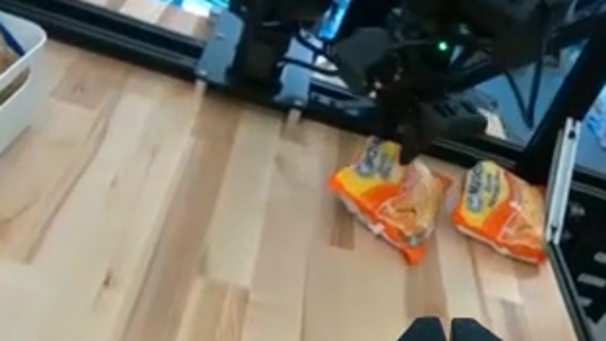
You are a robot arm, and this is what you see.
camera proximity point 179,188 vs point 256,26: Point 179,188
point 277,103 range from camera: 29.9 inches
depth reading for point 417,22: 21.9 inches
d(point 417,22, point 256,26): 8.6 inches
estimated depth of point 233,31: 33.1 inches
